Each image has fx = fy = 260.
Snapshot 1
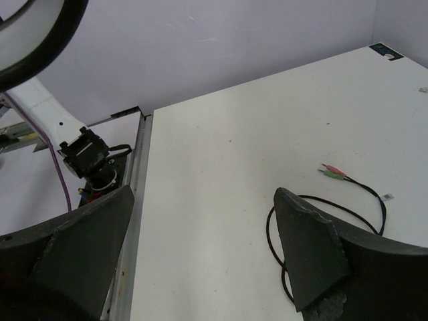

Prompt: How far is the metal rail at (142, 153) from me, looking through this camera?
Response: 69.3cm

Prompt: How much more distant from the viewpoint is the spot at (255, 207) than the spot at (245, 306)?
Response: 11.1cm

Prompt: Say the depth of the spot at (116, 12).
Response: 66.0cm

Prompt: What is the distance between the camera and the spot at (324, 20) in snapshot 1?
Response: 72.9cm

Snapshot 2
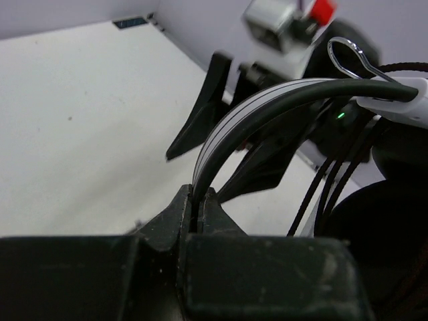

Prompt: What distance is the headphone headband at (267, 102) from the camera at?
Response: 11.3cm

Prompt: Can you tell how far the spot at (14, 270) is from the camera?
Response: 3.2cm

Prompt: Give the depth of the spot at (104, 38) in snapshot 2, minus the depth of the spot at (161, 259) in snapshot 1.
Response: 19.0cm

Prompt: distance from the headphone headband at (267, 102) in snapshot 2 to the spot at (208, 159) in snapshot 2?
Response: 3.6cm

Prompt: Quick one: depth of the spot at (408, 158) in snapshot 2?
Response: 15.5cm

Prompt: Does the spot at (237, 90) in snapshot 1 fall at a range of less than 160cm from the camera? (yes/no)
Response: yes

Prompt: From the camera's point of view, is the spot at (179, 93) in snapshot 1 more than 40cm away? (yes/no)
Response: yes

